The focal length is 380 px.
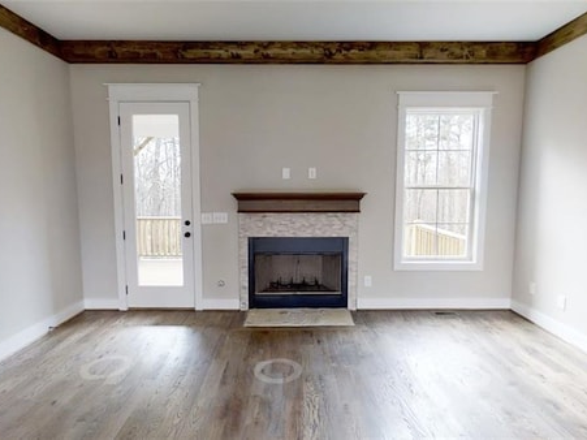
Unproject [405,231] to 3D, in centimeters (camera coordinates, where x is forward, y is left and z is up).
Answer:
(429, -127, -12)

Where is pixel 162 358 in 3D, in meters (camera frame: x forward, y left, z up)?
(3.13, 1.09, -1.15)

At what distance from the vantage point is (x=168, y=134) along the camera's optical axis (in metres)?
4.09

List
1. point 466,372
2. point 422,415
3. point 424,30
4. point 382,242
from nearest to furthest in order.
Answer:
point 422,415
point 466,372
point 424,30
point 382,242

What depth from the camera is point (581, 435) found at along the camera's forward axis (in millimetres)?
2166

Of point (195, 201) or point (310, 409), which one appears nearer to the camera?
point (310, 409)

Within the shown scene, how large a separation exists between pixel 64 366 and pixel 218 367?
122cm

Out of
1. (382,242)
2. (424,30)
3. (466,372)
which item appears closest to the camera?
(466,372)

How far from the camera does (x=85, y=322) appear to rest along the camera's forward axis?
3.91m

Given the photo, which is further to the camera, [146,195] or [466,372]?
[146,195]

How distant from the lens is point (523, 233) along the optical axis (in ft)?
13.4

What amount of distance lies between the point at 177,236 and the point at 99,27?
2138mm

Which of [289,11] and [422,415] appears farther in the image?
[289,11]

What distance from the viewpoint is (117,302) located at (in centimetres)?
426

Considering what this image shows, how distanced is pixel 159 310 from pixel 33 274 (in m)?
1.28

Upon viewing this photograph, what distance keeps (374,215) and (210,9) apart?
2546mm

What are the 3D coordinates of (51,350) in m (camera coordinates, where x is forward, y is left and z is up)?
(3.27, 2.10, -1.13)

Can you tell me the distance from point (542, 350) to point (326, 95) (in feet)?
10.3

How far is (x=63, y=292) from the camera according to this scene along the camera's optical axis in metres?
3.93

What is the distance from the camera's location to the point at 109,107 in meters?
4.03

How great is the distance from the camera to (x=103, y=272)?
4238 mm

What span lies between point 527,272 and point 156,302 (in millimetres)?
4066

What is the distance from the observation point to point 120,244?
4.18 metres
